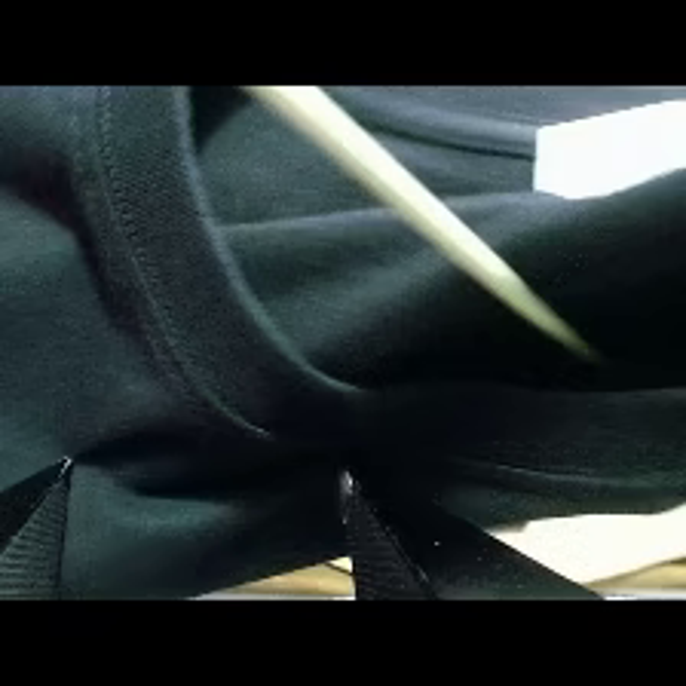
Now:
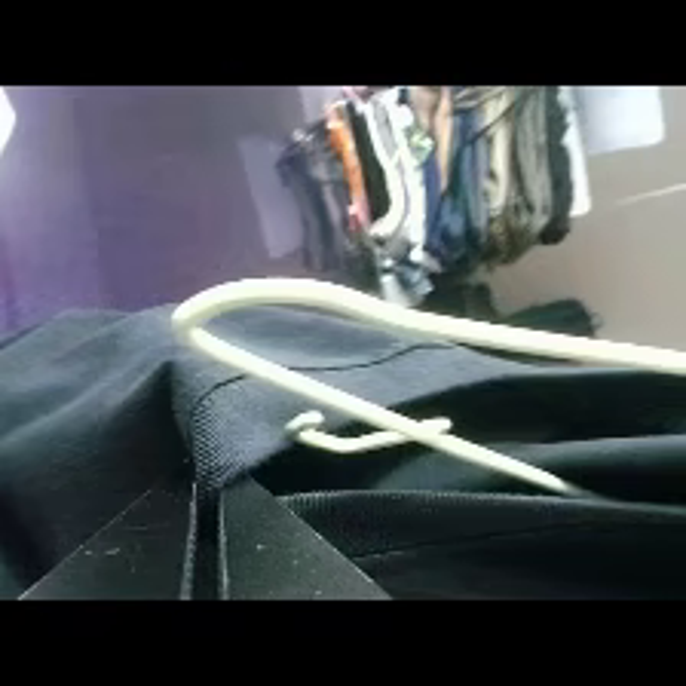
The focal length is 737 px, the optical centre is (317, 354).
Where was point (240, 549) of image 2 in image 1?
on the gripper
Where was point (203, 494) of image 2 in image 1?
on the gripper
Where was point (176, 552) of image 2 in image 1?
on the gripper
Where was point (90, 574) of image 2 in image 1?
on the gripper
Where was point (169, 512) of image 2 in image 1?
on the gripper
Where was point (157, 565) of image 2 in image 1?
on the gripper
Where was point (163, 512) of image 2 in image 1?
on the gripper
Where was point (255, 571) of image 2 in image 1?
on the gripper
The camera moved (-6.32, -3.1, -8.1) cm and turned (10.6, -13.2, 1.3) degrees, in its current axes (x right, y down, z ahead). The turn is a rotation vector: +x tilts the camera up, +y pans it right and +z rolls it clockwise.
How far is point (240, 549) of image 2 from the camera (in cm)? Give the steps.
In image 1: it moves with the camera, so can't triangulate
Depth by eye: about 11.6 cm
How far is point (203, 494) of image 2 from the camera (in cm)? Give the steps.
In image 1: it moves with the camera, so can't triangulate
Depth by eye: about 14.7 cm
